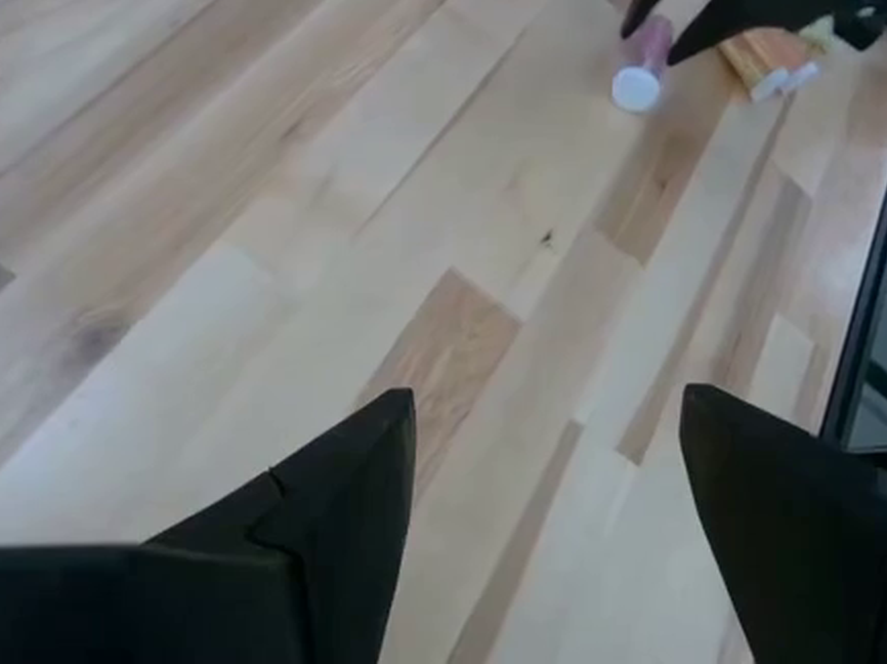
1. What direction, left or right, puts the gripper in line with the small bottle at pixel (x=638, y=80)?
Right for the small bottle at pixel (x=638, y=80).
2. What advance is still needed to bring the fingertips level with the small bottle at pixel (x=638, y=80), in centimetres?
Approx. 32.1 centimetres.
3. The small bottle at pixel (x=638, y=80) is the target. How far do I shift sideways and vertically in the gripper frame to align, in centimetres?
The gripper should go 7.8 centimetres right and 4.4 centimetres up.
